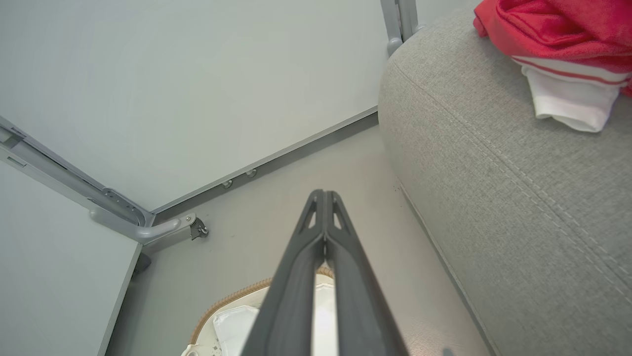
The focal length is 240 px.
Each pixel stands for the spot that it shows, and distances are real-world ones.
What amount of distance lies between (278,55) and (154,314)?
770 millimetres

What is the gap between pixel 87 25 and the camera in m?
0.461

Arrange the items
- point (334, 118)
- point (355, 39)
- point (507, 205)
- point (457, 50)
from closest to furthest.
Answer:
point (507, 205), point (457, 50), point (355, 39), point (334, 118)

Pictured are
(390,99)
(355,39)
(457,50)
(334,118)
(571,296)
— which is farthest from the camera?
(334,118)

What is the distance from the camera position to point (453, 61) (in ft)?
0.884

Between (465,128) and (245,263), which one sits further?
(245,263)

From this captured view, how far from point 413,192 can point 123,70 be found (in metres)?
0.659

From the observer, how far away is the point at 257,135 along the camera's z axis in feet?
2.320

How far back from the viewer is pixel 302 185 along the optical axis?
0.739 meters

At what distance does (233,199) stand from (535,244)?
0.814 meters

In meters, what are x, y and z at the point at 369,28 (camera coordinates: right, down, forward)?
(0.121, -0.335, 0.545)

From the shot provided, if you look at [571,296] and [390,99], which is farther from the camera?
[390,99]

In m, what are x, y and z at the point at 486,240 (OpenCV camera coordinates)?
(0.147, 0.055, 0.206)

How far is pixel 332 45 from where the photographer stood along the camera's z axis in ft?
1.839

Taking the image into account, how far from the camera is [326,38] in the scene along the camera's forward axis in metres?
0.548

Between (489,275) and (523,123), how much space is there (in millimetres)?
132

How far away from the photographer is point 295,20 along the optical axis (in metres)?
0.515

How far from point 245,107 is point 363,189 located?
1.251ft

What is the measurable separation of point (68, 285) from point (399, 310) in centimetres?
77.8

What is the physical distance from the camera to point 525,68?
8.04 inches

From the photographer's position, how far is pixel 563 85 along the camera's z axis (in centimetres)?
17.4

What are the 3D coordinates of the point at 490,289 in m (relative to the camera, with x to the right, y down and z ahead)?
(0.158, 0.102, 0.214)

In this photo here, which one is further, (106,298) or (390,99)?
(106,298)
